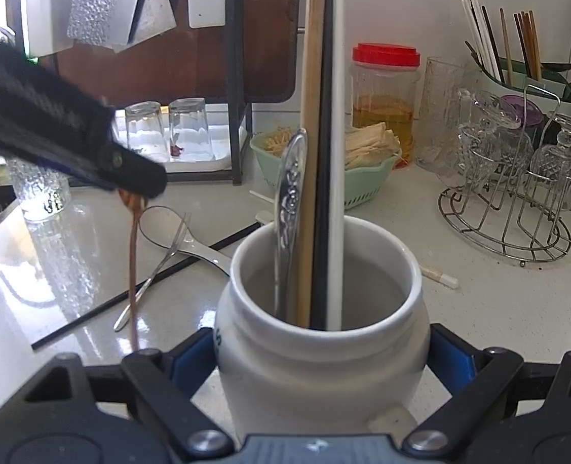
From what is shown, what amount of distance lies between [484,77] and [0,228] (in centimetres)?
68.5

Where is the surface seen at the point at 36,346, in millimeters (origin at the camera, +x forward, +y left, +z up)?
(247, 205, -90)

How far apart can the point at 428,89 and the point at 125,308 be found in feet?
1.524

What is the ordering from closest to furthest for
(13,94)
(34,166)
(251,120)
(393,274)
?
(13,94) < (393,274) < (34,166) < (251,120)

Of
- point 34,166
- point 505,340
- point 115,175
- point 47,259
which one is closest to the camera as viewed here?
point 115,175

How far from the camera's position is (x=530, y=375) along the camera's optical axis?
0.242 feet

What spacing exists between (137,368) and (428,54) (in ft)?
1.912

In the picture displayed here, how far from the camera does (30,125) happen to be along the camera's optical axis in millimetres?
87

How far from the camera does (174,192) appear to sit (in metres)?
0.451

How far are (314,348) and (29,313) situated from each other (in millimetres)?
310

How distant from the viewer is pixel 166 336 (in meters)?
0.266

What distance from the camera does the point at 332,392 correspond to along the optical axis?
0.302 ft

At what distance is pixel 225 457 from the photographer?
0.179ft

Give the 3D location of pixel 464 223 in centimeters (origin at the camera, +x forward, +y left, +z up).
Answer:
(37.7, -19.4, 1.0)

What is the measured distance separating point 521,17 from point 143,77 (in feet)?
1.806

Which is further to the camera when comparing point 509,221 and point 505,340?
point 509,221

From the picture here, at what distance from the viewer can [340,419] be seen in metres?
0.095

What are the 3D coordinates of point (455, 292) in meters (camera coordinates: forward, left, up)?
(0.300, -0.147, -0.053)

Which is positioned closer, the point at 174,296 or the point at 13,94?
the point at 13,94

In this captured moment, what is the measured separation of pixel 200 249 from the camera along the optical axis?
34.3 centimetres

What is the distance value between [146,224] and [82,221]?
0.305 ft

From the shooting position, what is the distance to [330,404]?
9.3cm

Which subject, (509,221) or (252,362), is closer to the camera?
(252,362)
